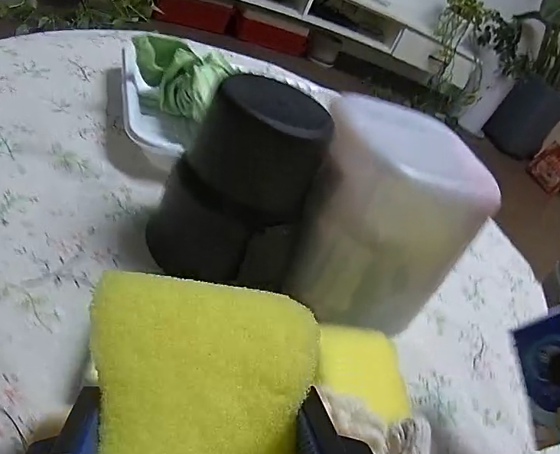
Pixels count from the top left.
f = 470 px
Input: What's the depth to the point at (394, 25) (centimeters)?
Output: Its depth is about 216.6 centimeters.
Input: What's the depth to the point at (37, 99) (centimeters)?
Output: Its depth is about 35.5 centimeters.
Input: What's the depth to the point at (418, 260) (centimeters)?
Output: Its depth is about 27.4 centimeters.
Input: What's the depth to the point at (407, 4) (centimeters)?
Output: Its depth is about 232.5 centimeters.
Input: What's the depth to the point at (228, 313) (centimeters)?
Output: Its depth is about 10.4 centimeters.
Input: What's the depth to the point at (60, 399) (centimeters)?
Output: Its depth is about 18.9 centimeters.
